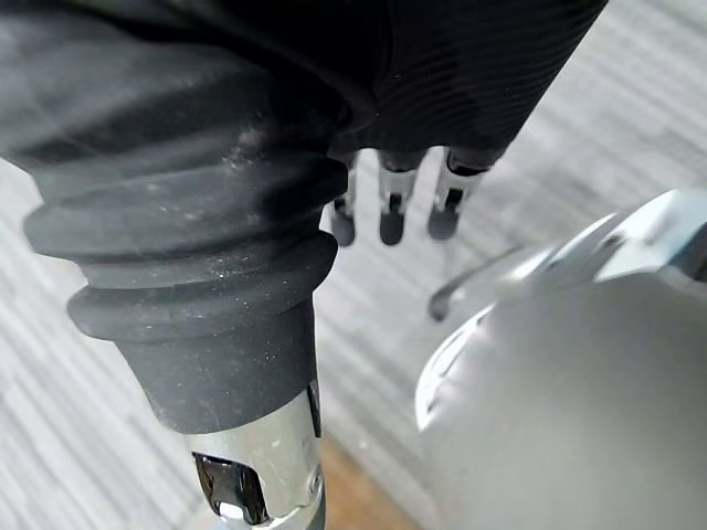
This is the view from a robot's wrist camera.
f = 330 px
- Can you tell how much farther the camera is from the point at x=72, y=346 than from the point at x=228, y=446?
- 72.6 centimeters
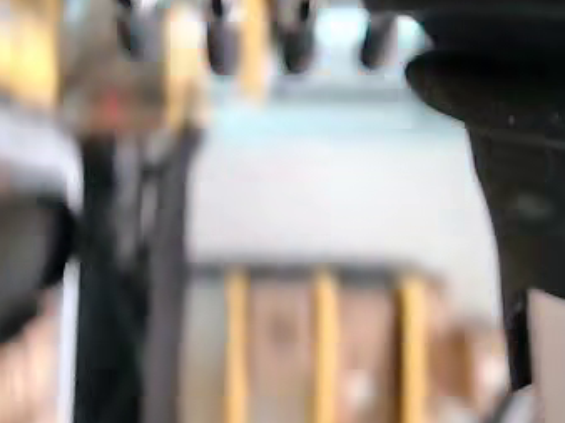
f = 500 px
- Can you tell how much farther the camera is from the point at x=562, y=157 than from the point at x=428, y=4?
- 4.1 centimeters
